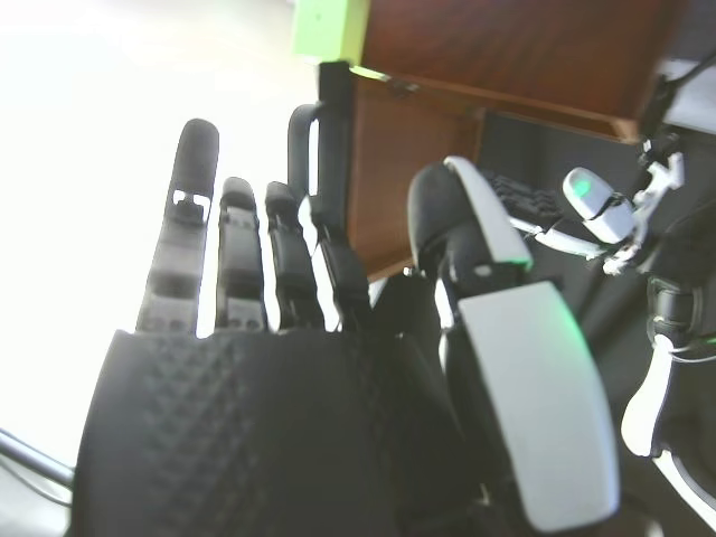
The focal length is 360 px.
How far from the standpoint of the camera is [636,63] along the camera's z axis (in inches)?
4.60

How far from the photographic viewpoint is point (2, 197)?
11.46 inches

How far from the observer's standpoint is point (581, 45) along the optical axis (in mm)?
121

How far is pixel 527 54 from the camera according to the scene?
0.129 metres

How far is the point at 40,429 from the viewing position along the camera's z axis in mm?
416

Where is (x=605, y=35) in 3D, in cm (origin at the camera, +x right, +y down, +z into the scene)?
(8.6, -8.9, 11.7)

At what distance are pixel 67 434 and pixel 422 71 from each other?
0.576 m

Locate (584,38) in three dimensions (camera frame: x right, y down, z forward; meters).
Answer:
(0.080, -0.089, 0.120)

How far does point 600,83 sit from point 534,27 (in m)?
0.032

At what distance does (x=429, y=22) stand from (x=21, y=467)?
589 millimetres

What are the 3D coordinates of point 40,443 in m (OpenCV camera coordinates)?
(-0.403, 0.196, 0.423)

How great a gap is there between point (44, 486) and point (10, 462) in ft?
0.153

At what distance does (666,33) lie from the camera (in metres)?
0.111

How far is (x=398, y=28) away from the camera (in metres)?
0.148

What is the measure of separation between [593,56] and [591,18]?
13 millimetres

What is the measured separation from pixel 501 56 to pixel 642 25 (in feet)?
0.152

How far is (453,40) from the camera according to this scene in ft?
0.458

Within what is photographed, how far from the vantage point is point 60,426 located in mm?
432
